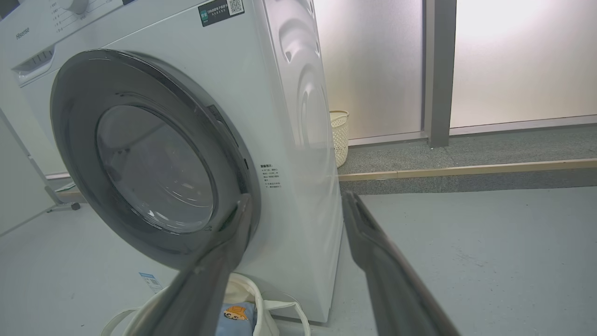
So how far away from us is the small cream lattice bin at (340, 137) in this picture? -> 42.1 inches
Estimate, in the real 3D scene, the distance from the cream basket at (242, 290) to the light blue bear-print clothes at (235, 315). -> 2.9 inches
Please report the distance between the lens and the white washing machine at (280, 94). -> 14.6 inches
